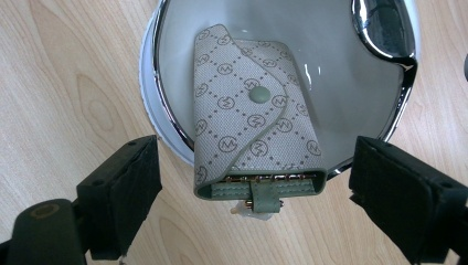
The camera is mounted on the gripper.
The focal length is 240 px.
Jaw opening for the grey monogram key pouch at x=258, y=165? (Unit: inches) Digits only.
2.3

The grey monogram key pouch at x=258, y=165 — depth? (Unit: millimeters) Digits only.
107

